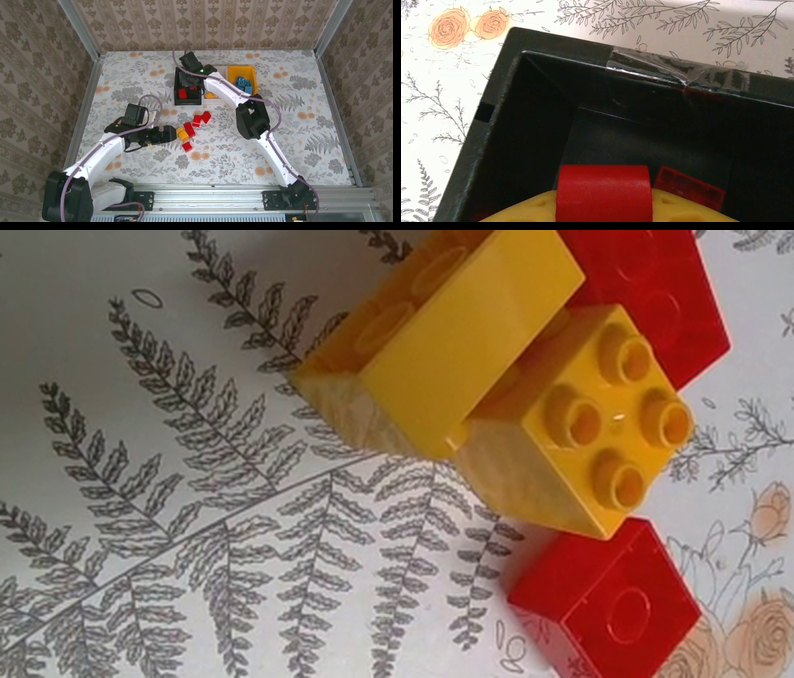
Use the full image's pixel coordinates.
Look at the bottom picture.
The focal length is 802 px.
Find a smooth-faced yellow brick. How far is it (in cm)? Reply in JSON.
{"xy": [440, 321], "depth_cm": 13.4}
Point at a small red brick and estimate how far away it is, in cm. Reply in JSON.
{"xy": [620, 611], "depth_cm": 17.6}
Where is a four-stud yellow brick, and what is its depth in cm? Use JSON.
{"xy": [577, 419], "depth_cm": 14.1}
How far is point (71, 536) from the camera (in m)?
0.136
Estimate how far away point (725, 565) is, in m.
0.227
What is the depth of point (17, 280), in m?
0.128
